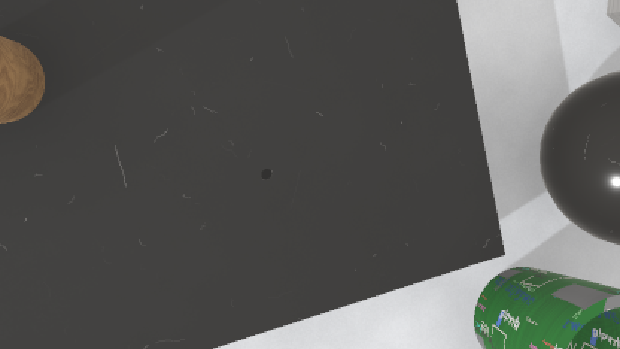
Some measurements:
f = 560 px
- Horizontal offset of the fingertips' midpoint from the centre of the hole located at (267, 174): 0.03 m
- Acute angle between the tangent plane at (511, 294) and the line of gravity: 8 degrees
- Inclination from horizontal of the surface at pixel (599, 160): 63 degrees
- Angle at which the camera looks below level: 74 degrees
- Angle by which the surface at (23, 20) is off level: 0 degrees
